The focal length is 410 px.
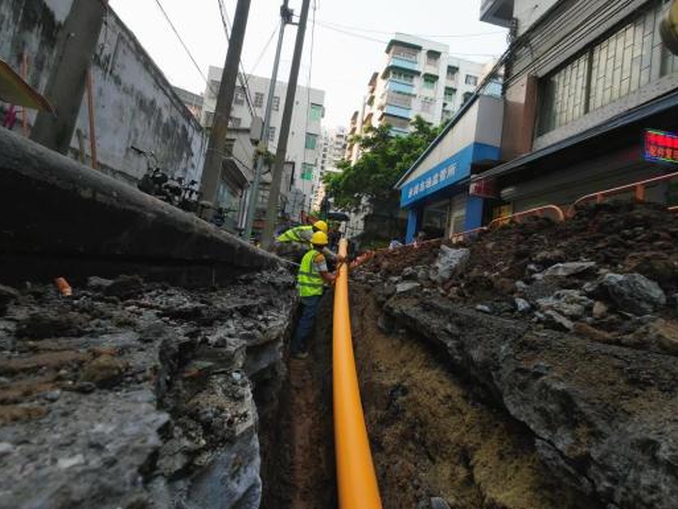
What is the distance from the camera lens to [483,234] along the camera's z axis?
5.48 meters

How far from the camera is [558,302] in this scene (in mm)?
2564

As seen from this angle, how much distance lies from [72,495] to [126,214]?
4.89 ft

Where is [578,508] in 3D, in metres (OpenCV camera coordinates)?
(0.88, 0.93, 1.55)

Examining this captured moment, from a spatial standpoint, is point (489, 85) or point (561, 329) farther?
point (489, 85)

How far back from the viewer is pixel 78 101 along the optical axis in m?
3.97

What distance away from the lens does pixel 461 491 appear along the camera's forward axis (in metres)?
2.08

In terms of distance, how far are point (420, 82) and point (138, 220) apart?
138ft

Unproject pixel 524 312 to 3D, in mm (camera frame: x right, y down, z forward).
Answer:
(1189, 376, 2702)

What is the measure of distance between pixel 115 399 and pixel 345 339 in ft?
10.9

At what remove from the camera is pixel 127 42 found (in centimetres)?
745

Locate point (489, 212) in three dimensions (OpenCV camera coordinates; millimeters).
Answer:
(4042, -1143, 11241)

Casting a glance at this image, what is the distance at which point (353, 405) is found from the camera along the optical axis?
300 cm

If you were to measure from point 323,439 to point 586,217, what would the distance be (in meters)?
3.28

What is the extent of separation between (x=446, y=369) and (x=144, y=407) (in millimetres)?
2301

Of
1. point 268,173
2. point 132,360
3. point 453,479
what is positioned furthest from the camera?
point 268,173

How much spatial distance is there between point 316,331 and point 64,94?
4672 mm

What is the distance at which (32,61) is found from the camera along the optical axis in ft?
17.2

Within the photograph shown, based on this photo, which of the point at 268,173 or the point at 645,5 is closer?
the point at 645,5

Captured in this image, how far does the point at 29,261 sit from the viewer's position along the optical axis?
1593mm

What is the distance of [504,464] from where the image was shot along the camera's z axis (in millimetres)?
1955

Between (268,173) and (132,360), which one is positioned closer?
(132,360)

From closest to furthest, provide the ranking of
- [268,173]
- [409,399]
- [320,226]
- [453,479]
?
[453,479] < [409,399] < [320,226] < [268,173]
